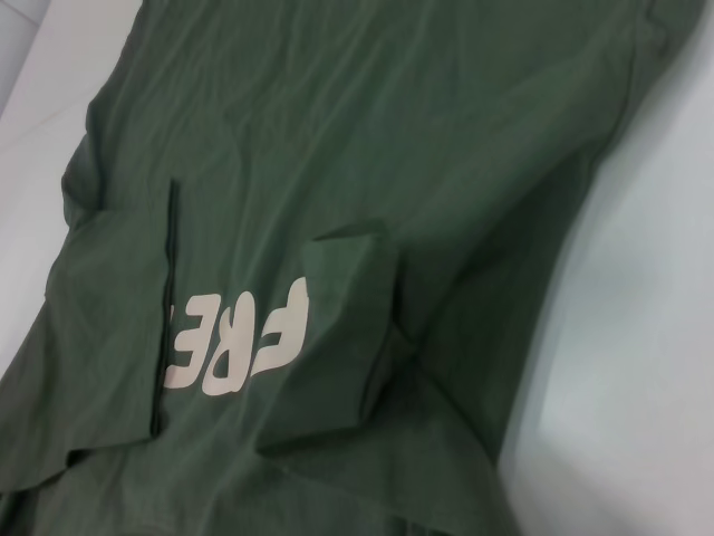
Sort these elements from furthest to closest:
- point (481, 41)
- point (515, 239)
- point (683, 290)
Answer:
1. point (481, 41)
2. point (515, 239)
3. point (683, 290)

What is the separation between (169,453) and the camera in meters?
0.327

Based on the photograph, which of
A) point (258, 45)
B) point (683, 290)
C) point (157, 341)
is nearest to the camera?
point (683, 290)

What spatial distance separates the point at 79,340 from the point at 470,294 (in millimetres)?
303

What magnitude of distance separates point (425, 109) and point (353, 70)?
7.1 centimetres

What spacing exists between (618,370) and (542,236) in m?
0.055

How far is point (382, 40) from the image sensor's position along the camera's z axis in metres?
0.350

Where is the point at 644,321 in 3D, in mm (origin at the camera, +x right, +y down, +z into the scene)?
(81, 14, 197)

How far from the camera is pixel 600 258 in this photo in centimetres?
21.4

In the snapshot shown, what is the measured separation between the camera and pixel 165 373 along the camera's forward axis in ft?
1.189

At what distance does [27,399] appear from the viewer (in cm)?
45.5

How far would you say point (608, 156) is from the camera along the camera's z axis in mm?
229

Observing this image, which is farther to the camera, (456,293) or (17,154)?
(17,154)

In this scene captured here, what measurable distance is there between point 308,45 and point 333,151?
0.098 m

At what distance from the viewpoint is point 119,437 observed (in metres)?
0.361

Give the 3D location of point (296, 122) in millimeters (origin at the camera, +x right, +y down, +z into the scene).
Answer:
(-38, -84, 377)

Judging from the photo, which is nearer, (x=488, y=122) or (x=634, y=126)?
(x=634, y=126)

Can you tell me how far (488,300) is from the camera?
0.236 m

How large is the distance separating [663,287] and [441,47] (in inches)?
6.63

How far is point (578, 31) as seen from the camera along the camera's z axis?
0.858 feet

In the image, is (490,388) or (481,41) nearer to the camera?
(490,388)

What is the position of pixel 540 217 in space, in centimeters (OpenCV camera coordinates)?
(6.1, -1.9, 23.5)

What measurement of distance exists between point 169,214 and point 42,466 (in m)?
0.169
